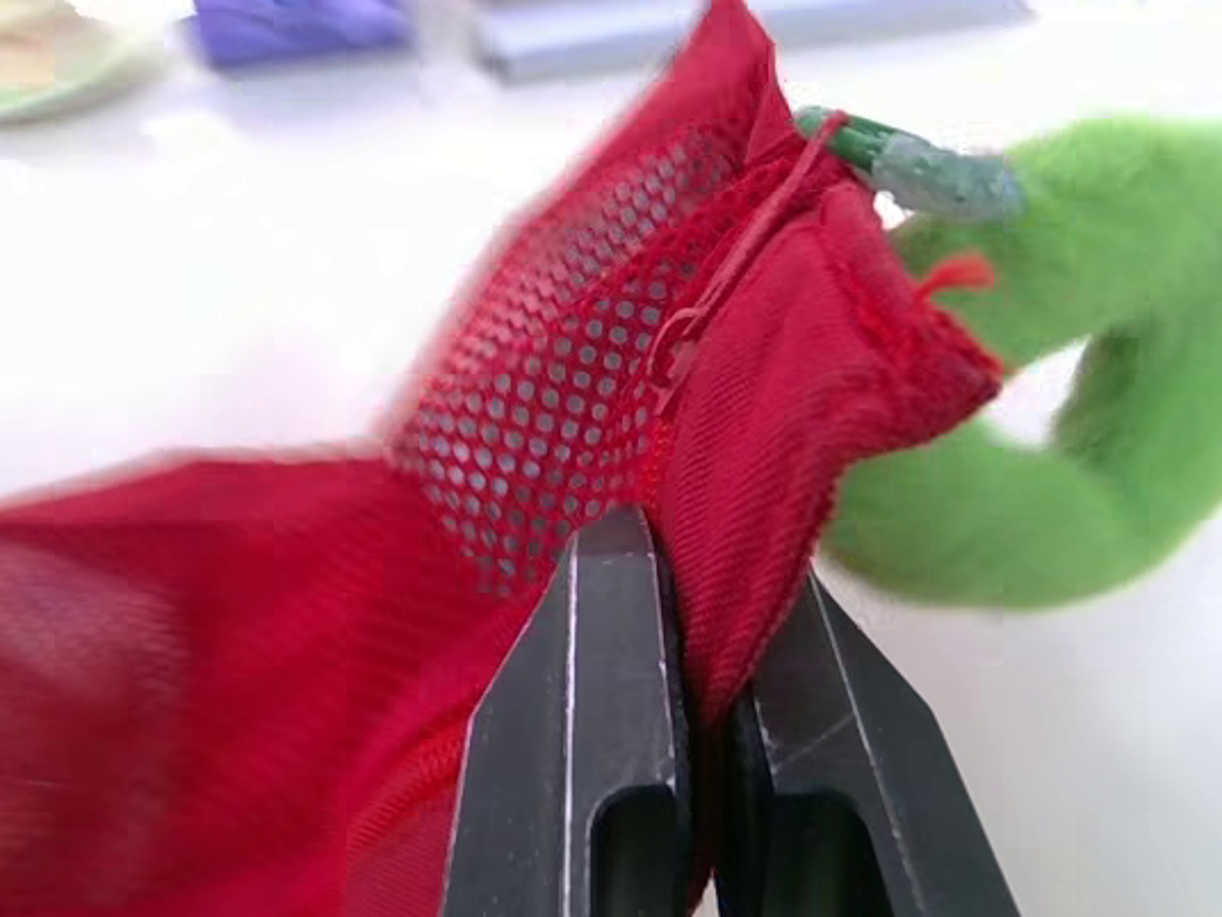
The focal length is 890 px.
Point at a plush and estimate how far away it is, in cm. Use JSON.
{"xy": [1145, 249], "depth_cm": 10.1}
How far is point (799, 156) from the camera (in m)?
0.099
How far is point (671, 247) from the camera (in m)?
0.123
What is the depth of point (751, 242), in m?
0.088
